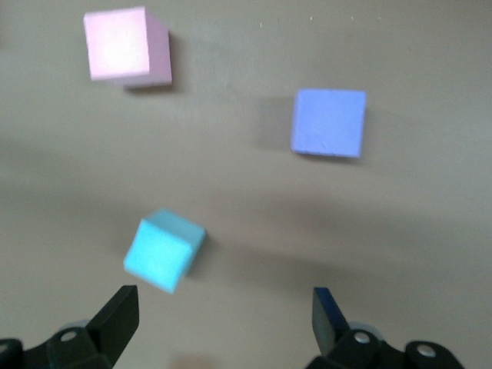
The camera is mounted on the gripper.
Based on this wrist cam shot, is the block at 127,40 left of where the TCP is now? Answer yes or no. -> Yes.
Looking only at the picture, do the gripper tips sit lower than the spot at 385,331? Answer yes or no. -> No.
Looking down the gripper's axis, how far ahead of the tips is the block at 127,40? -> Roughly 15.5 cm.
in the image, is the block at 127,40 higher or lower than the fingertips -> Higher.
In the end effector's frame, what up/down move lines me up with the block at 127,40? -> 18.9 cm up.
